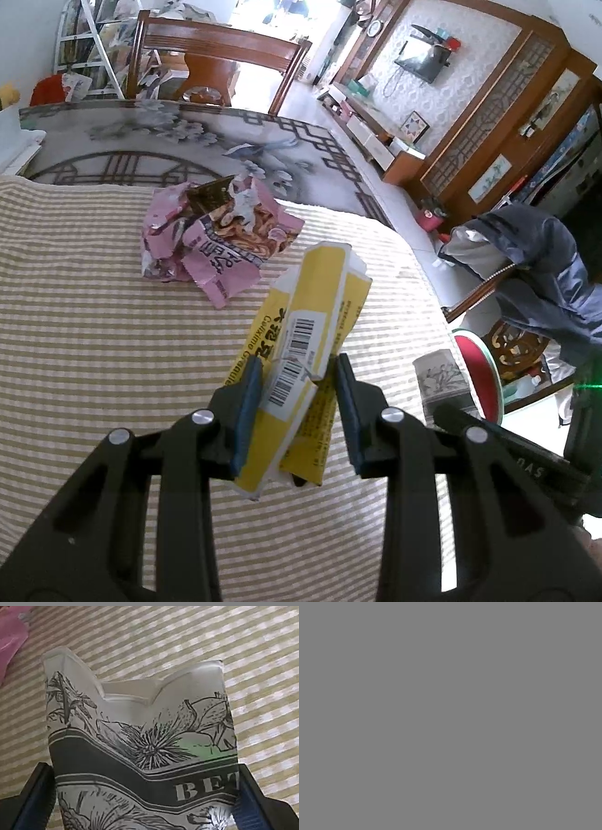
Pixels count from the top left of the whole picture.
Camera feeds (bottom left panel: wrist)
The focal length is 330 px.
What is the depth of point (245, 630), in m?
0.211
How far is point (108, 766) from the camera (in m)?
0.100
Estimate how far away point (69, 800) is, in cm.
9.7
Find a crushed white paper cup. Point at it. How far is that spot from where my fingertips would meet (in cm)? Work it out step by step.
Where the fingertips would meet: pixel (142, 779), depth ≈ 12.9 cm
Crushed white paper cup: pixel (140, 756), depth ≈ 10.4 cm
Forward = object depth - fingertip depth = 10.4 - 12.9 = -2.5 cm
Right of the fingertips ≈ -0.1 cm
Down from the fingertips ≈ -1.5 cm
Total distance = sqrt(forward^2 + right^2 + down^2) = sqrt((-2.5)^2 + (-0.1)^2 + (-1.5)^2) = 2.9 cm
